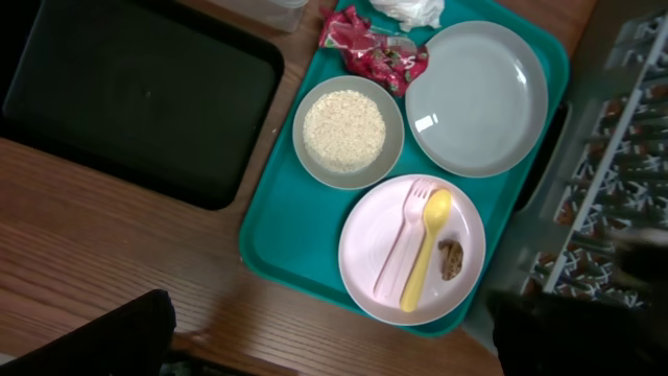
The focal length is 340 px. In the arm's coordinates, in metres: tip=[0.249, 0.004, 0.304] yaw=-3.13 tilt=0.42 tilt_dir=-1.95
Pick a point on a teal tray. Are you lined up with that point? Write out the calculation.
Teal tray: at (300, 209)
Going straight down, the gripper lands at: (289, 199)
Error right in the picture: about 0.013 m
Error up in the picture: about -0.011 m
Picture right, in the arm's axes = (cos(yaw), sin(yaw)) = (cos(-3.13), sin(-3.13)) = (-1.000, -0.012)
Picture up, in the arm's axes = (-sin(yaw), cos(yaw)) = (0.012, -1.000)
Move = error right * picture right + error up * picture up = 0.013 * (-1.000, -0.012) + (-0.011) * (0.012, -1.000) = (-0.013, 0.011) m
Target = tip + move = (0.249, 0.004) + (-0.013, 0.011) = (0.236, 0.015) m
Length of the move = sqrt((-0.013)^2 + 0.011^2) = 0.017 m
Lined up (within 0.02 m)? 0.017 < 0.02, so yes
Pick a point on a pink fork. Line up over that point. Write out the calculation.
Pink fork: at (395, 272)
Going straight down, the gripper lands at: (289, 199)
Error right in the picture: about 0.131 m
Error up in the picture: about -0.092 m
Picture right, in the arm's axes = (cos(yaw), sin(yaw)) = (cos(-3.13), sin(-3.13)) = (-1.000, -0.012)
Picture up, in the arm's axes = (-sin(yaw), cos(yaw)) = (0.012, -1.000)
Move = error right * picture right + error up * picture up = 0.131 * (-1.000, -0.012) + (-0.092) * (0.012, -1.000) = (-0.132, 0.090) m
Target = tip + move = (0.249, 0.004) + (-0.132, 0.090) = (0.117, 0.094) m
Length of the move = sqrt((-0.132)^2 + 0.090^2) = 0.160 m
Lined up before the move (within 0.02 m)? 0.160 >= 0.02, so no
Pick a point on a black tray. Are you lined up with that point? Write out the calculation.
Black tray: at (140, 84)
Going straight down, the gripper lands at: (289, 199)
Error right in the picture: about -0.163 m
Error up in the picture: about 0.129 m
Picture right, in the arm's axes = (cos(yaw), sin(yaw)) = (cos(-3.13), sin(-3.13)) = (-1.000, -0.012)
Picture up, in the arm's axes = (-sin(yaw), cos(yaw)) = (0.012, -1.000)
Move = error right * picture right + error up * picture up = -0.163 * (-1.000, -0.012) + 0.129 * (0.012, -1.000) = (0.165, -0.127) m
Target = tip + move = (0.249, 0.004) + (0.165, -0.127) = (0.414, -0.123) m
Length of the move = sqrt(0.165^2 + (-0.127)^2) = 0.208 m
Lined up (within 0.02 m)? 0.208 >= 0.02, so no
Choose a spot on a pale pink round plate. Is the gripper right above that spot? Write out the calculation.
Pale pink round plate: at (374, 219)
Going straight down, the gripper lands at: (289, 199)
Error right in the picture: about 0.103 m
Error up in the picture: about -0.024 m
Picture right, in the arm's axes = (cos(yaw), sin(yaw)) = (cos(-3.13), sin(-3.13)) = (-1.000, -0.012)
Picture up, in the arm's axes = (-sin(yaw), cos(yaw)) = (0.012, -1.000)
Move = error right * picture right + error up * picture up = 0.103 * (-1.000, -0.012) + (-0.024) * (0.012, -1.000) = (-0.103, 0.023) m
Target = tip + move = (0.249, 0.004) + (-0.103, 0.023) = (0.146, 0.027) m
Length of the move = sqrt((-0.103)^2 + 0.023^2) = 0.106 m
Lined up (within 0.02 m)? 0.106 >= 0.02, so no
